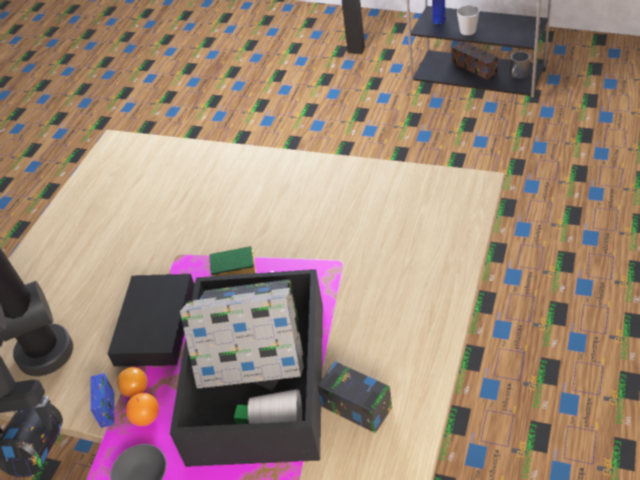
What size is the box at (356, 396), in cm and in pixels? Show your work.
True size ~ 14.2 cm
Edges: (322, 379), (388, 412)
Size in pixels = sqrt((388 - 322)**2 + (412 - 379)**2) = 74 px
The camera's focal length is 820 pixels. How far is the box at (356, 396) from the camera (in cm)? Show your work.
Depth = focal length * true size / size in pixels = 820 * 14.2 / 74 = 157.4 cm
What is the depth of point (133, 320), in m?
1.775
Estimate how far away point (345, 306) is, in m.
1.790
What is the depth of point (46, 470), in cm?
231.1
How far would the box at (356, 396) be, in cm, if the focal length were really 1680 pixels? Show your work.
Depth = focal length * true size / size in pixels = 1680 * 14.2 / 74 = 322.4 cm
